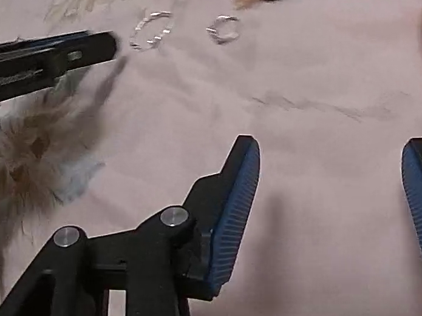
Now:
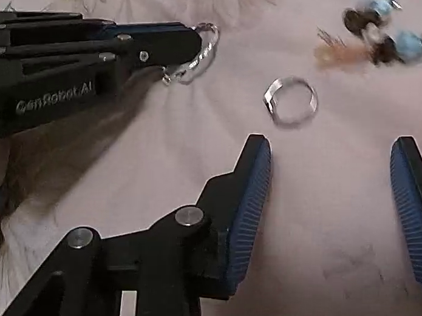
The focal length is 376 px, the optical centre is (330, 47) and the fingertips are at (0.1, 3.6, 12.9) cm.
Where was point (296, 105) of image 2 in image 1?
[229, 30]
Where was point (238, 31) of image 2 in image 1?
[187, 3]
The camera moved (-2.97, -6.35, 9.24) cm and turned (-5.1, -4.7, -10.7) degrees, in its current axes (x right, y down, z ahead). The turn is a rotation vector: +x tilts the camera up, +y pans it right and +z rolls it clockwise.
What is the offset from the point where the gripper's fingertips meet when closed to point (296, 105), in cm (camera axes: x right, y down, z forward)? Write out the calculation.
Match in image 1: (229, 30)
Lens distortion: small
With the camera's turn undone = (229, 30) rotated by (5.1, 4.7, 10.7) degrees = (268, -19)
Shift in y = -19 - 105 = -124 px
Pixels from centre = -19 - 47 = -66 px
Depth = (focal length * move down - pixels from centre * move ahead) / shift = (376 * (-6.35) - (-66) * 9.24) / (-124) = (-2387.6 - (-609.84)) / (-124) = -1777.76 / (-124) = 14.3 cm
Right of the camera = (x - centre x) * depth / focal length = (296 - 330) * 14.3 / 376 = -1.3 cm
Down from the camera = (y - centre y) * depth / focal length = (105 - 47) * 14.3 / 376 = 2.2 cm
From the fingertips = (right, down, depth) - fingertips = (-1.3, 2.2, 14.3) - (0.1, 3.6, 12.9) = (-1.4, -1.4, 1.4) cm
Would closing now pinch that exact spot? no
